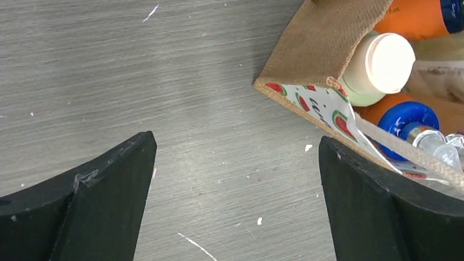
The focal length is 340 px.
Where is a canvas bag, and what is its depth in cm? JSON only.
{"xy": [309, 58], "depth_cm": 30.9}
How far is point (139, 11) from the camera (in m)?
0.365
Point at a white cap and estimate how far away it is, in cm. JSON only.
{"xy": [381, 64], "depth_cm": 25.8}
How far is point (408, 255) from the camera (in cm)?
7.1
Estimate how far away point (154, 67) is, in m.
0.372
